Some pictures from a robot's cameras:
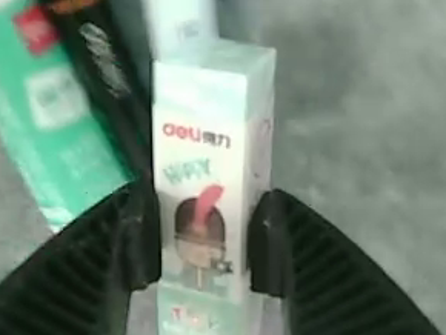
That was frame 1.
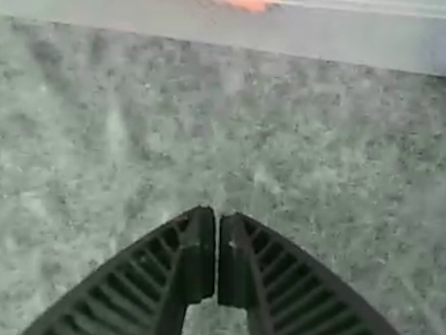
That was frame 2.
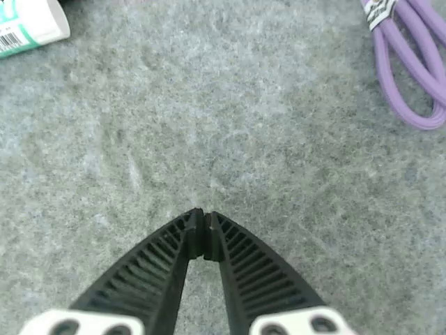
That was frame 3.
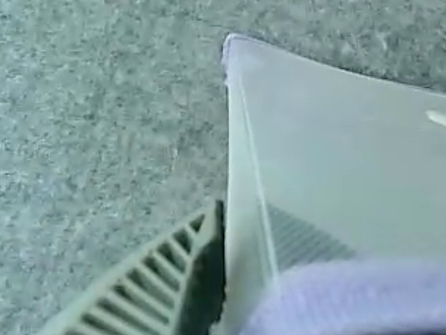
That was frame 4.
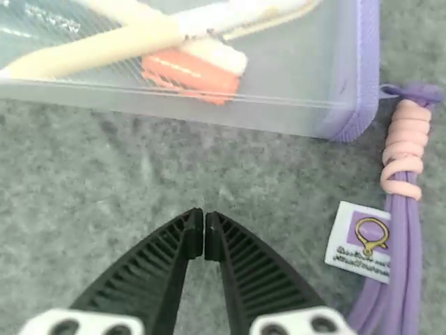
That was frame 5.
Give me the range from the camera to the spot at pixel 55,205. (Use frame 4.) It's about 27.2 centimeters away.
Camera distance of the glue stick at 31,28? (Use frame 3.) The glue stick at 31,28 sits about 13.3 centimeters away.
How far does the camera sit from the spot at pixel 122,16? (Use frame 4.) The spot at pixel 122,16 sits about 28.9 centimeters away.
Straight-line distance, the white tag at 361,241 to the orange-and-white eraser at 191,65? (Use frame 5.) Just about 10.2 centimeters.
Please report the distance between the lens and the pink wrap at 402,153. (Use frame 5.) It's roughly 13.4 centimeters from the lens.
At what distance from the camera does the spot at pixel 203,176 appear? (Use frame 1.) About 11.7 centimeters.
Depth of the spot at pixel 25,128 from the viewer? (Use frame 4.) Maybe 27.7 centimeters.
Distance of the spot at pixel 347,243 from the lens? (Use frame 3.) Estimated at 13.5 centimeters.
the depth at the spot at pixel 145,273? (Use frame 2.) 11.0 centimeters from the camera.
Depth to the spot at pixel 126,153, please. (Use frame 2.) 13.7 centimeters, roughly.
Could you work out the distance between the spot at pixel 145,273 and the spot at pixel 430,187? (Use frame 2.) My estimate is 7.0 centimeters.
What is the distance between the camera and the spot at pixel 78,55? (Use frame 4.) Maybe 28.5 centimeters.
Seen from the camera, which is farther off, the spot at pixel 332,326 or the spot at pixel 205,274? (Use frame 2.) The spot at pixel 205,274.
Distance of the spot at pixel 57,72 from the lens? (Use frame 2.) Roughly 13.8 centimeters.
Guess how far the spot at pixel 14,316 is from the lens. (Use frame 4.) 26.2 centimeters.
